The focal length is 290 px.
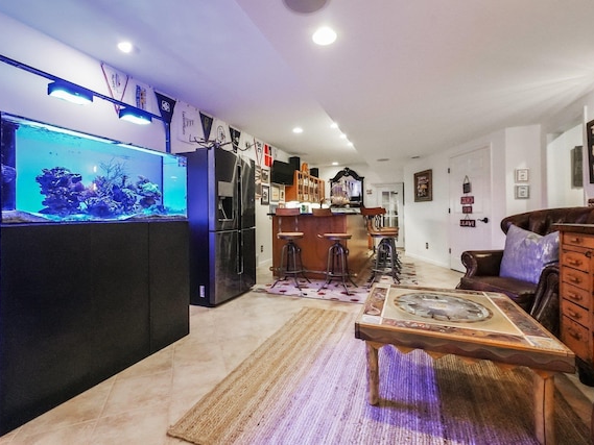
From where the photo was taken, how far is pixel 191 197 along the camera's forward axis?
330cm

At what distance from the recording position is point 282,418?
142 centimetres

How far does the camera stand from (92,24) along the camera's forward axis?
2164mm

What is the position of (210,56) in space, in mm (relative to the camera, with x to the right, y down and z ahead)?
(-811, -1548, 2649)

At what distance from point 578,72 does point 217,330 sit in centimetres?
387

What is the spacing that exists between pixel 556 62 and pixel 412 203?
14.7 feet

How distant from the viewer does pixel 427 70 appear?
238cm

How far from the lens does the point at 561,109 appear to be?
3.42 m

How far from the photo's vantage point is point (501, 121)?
12.4 feet

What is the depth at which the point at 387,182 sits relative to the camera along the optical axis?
812cm

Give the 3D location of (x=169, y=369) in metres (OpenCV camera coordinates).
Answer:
(-0.87, 1.00, 1.92)

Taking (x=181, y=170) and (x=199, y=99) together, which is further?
(x=199, y=99)

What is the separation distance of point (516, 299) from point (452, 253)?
3397 millimetres

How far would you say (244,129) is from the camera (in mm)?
5028

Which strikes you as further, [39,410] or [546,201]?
[546,201]

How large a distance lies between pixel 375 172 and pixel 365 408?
7.14m

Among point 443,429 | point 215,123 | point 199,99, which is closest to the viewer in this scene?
point 443,429

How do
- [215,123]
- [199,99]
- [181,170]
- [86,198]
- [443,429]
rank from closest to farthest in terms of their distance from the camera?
[443,429] < [86,198] < [181,170] < [199,99] < [215,123]

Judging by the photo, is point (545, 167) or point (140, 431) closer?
point (140, 431)

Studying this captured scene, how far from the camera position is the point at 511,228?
2.75 meters

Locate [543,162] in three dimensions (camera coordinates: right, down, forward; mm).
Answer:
(3399, -838, 4025)

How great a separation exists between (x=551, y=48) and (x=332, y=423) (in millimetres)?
2869

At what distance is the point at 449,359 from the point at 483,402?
19.1 inches
